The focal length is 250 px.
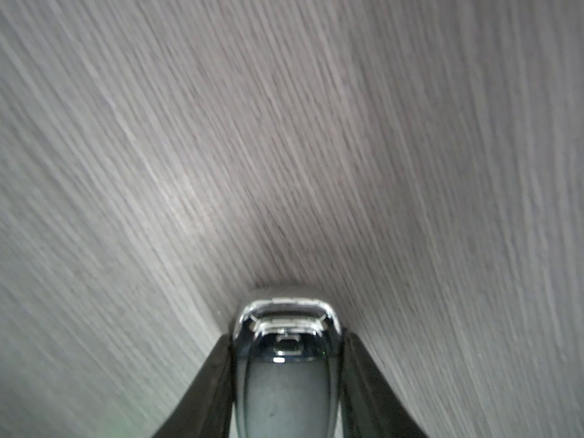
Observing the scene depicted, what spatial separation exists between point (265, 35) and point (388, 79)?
0.126ft

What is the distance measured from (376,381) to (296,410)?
1.22 inches

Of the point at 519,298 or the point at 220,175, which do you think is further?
the point at 519,298

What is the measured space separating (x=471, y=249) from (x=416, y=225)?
0.023 m

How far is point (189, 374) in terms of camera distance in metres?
0.101

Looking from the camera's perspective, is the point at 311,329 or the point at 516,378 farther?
the point at 516,378

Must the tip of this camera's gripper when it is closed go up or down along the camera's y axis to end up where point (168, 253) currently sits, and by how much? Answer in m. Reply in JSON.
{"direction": "up", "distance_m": 0.036}

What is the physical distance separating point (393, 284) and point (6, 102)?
13.8cm

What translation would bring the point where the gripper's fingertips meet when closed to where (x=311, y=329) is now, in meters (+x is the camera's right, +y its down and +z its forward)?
(0.010, -0.016, -0.019)

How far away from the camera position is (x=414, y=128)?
0.257 feet

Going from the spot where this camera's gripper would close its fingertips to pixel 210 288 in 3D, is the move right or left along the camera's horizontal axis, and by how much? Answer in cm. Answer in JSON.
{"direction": "left", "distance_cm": 2.6}

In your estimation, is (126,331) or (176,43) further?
(126,331)

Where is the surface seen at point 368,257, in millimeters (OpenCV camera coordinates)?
(27, 13, 90)

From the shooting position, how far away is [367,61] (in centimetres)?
7.2

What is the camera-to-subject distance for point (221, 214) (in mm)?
83

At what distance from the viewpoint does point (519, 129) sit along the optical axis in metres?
0.080

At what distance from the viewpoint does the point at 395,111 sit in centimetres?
7.7

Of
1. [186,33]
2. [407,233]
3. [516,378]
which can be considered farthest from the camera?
[516,378]

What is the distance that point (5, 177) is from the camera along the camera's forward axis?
2.93 inches

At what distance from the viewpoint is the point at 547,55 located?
0.075 m

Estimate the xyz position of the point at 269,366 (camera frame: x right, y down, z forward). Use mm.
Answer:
(-7, 43, 78)

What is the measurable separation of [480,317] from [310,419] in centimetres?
7.5

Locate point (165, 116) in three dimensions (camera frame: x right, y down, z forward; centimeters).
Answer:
(-3.9, -3.0, 7.3)

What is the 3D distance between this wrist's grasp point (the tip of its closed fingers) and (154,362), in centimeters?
5.2

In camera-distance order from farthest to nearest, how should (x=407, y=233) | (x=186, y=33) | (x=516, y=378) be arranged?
(x=516, y=378) → (x=407, y=233) → (x=186, y=33)

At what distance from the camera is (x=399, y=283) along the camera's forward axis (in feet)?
0.309

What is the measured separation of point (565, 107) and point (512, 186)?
0.085 ft
